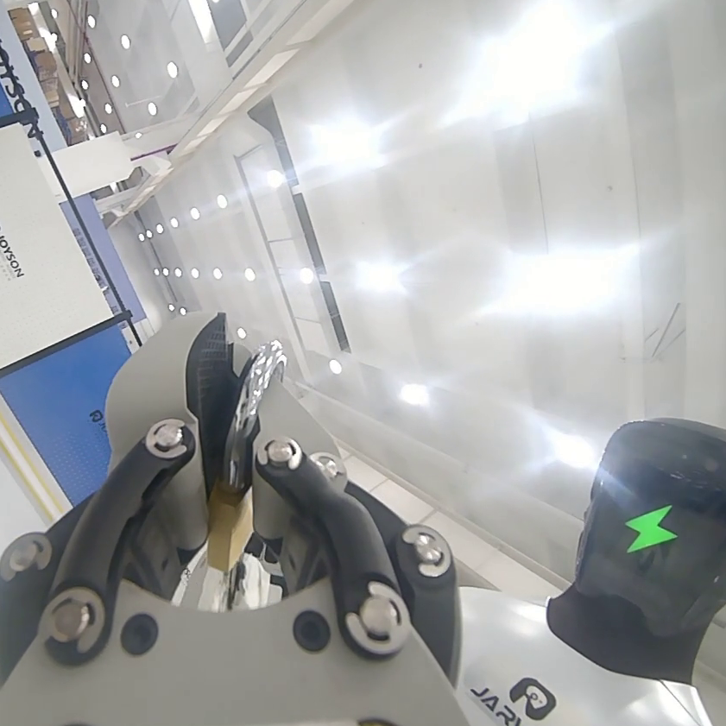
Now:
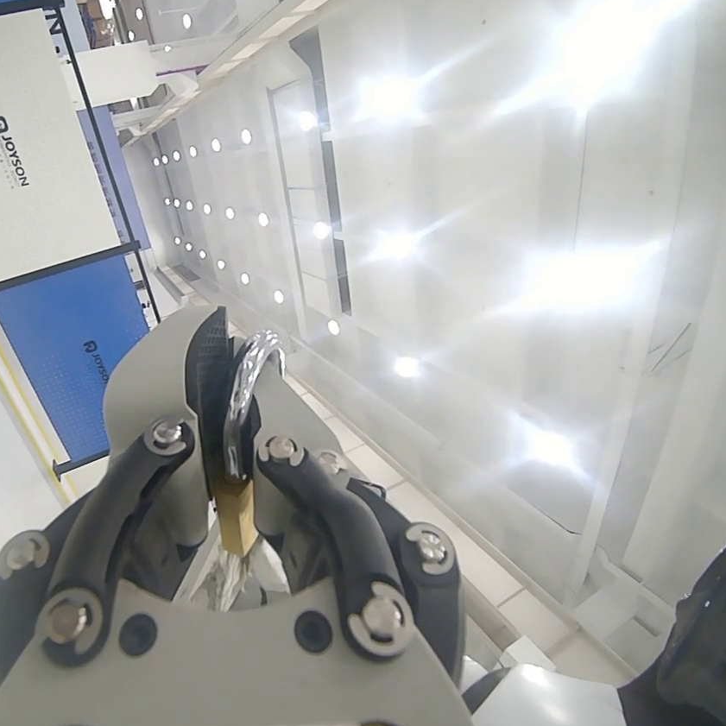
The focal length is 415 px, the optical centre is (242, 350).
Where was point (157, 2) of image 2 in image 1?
[123, 96]
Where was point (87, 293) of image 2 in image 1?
[89, 366]
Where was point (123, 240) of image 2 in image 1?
[115, 312]
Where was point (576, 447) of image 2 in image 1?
[597, 446]
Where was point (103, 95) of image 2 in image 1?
[83, 185]
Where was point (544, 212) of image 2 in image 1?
[510, 224]
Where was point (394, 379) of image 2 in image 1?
[404, 408]
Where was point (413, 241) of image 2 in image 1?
[396, 271]
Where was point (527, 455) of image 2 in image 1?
[550, 461]
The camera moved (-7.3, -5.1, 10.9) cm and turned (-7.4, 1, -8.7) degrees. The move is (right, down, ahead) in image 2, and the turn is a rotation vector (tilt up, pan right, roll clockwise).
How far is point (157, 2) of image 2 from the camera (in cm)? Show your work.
In image 1: (123, 96)
Lens distortion: too large to triangulate
Estimated depth ~ 820.3 cm
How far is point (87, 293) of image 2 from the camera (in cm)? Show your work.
In image 1: (89, 366)
Lens distortion: small
Corrected for the turn = (89, 366) rotated by (7.4, -1, 8.7) degrees = (83, 288)
Disparity in y = 288 - 293 = -5 px, too small to triangulate
Estimated depth ~ 284.5 cm
